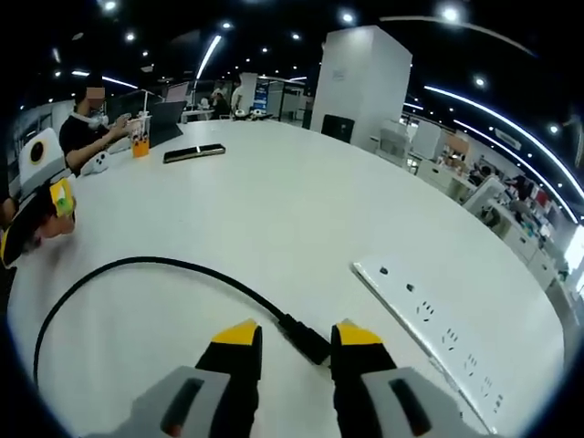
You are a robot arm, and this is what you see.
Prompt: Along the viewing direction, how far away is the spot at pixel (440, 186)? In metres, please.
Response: 1.463

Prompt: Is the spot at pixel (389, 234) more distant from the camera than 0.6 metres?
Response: no

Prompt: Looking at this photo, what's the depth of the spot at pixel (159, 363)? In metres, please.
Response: 0.082

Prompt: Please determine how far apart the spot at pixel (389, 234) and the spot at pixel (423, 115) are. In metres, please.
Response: 5.426

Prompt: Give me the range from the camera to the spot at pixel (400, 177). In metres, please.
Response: 0.528

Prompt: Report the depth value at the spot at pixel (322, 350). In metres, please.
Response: 0.108

